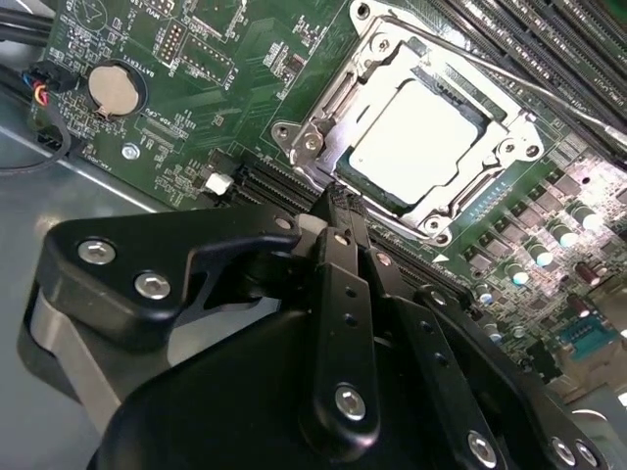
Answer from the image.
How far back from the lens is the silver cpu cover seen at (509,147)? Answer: about 164 mm
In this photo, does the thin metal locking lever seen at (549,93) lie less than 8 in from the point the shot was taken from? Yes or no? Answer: yes
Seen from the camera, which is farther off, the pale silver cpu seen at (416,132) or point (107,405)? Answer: the pale silver cpu seen at (416,132)
